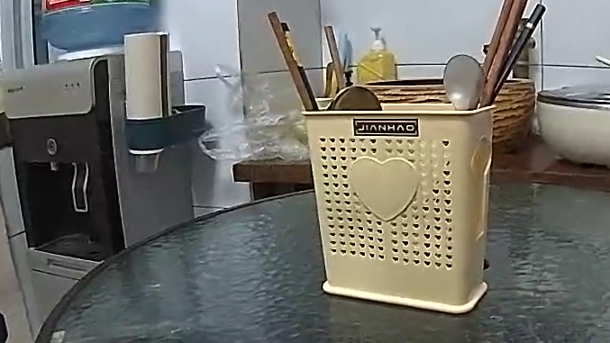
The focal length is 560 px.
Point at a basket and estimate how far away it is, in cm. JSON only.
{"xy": [399, 180], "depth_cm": 41.5}
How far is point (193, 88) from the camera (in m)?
1.18
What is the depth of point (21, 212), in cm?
110.8
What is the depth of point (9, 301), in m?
1.10
